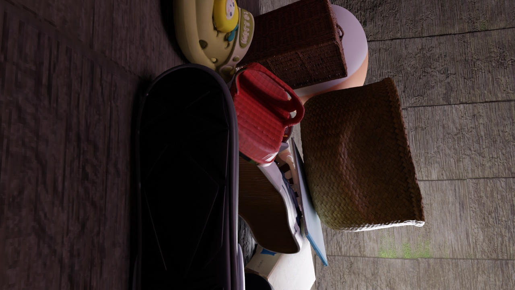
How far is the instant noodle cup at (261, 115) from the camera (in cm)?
62.9
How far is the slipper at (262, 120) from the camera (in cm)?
47.9
